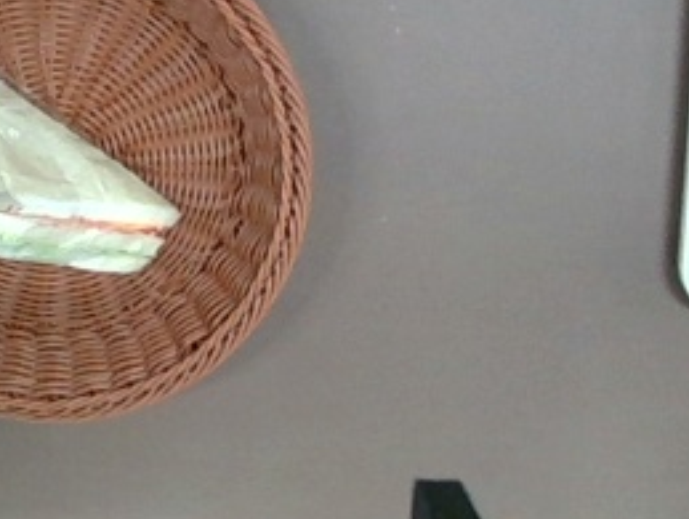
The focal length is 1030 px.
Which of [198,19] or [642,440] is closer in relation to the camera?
[198,19]

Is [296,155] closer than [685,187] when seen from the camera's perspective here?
Yes

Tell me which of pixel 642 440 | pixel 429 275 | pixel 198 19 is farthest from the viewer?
pixel 642 440

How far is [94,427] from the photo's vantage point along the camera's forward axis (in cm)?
65.3

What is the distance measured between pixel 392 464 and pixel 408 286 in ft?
0.393

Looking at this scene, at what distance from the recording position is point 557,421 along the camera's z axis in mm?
696

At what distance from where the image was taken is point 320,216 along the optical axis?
63.6cm

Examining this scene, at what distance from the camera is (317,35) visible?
605 millimetres

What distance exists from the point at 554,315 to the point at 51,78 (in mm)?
342

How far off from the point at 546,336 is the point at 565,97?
15.1 centimetres

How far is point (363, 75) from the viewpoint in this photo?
2.018ft

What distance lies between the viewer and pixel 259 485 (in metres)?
0.680

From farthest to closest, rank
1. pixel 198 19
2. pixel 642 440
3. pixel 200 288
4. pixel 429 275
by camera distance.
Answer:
pixel 642 440, pixel 429 275, pixel 200 288, pixel 198 19

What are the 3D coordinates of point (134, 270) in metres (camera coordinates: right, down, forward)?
(-0.124, 0.006, 0.598)

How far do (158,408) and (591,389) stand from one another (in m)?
0.275

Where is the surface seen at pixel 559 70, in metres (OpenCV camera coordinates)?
(0.126, -0.114, 0.631)

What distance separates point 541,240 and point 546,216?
0.015 m

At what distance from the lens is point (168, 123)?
0.591 metres

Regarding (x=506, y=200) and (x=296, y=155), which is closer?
(x=296, y=155)

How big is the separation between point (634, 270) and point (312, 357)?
0.206 metres

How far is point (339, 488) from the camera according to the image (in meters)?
0.688

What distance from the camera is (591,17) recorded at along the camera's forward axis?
625 millimetres

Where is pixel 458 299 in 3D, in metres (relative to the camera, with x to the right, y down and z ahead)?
(0.069, 0.023, 0.663)
